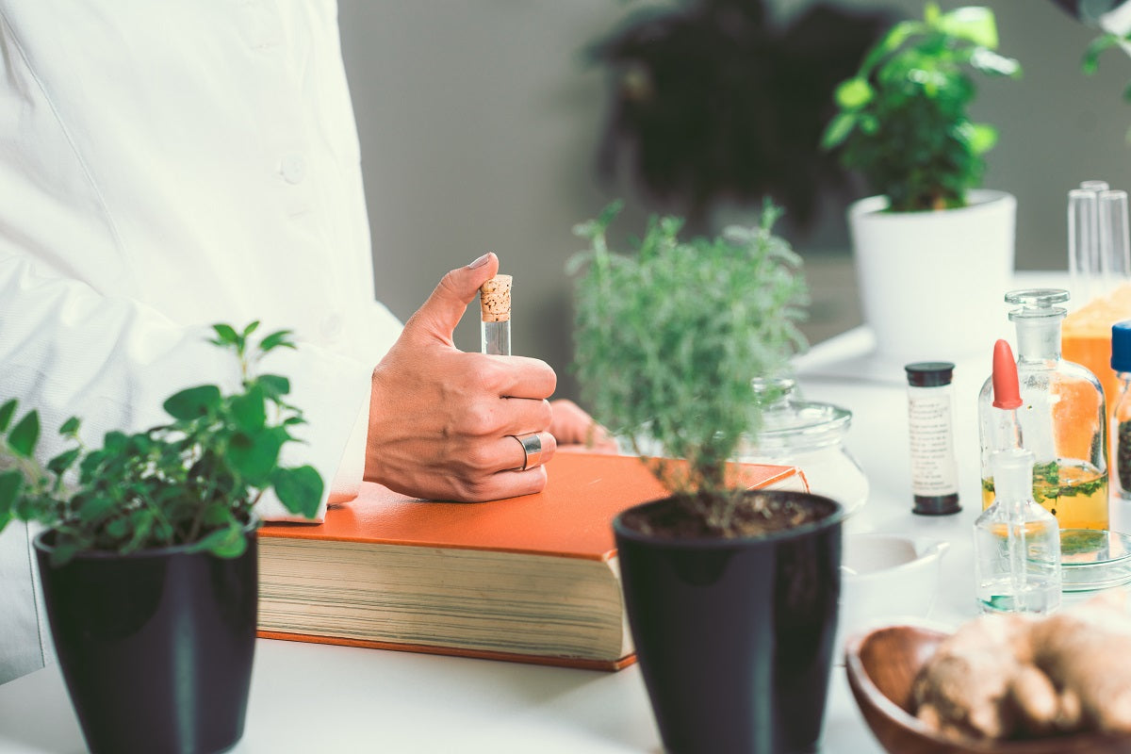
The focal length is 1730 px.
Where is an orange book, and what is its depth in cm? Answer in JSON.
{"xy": [471, 570], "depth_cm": 86.5}
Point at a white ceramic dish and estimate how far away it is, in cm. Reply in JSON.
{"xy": [887, 579], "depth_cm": 84.4}
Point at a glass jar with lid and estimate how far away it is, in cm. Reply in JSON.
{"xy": [807, 441], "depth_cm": 107.9}
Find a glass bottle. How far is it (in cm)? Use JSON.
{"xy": [1053, 417], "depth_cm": 101.2}
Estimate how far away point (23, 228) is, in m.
1.111
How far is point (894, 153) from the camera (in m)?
1.608
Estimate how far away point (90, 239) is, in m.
1.132
